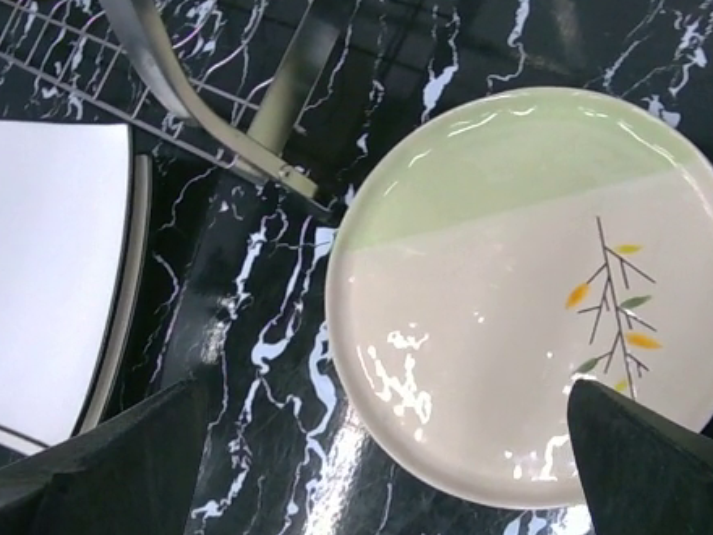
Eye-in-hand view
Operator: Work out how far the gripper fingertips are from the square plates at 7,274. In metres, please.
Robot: approx 0.395 m
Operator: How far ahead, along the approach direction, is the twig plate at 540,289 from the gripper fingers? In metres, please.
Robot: 0.132 m from the fingertips.
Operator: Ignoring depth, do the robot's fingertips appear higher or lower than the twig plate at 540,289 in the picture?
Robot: In the picture, the robot's fingertips appear lower than the twig plate at 540,289.
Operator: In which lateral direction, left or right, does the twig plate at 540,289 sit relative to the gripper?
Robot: Confirmed: right.
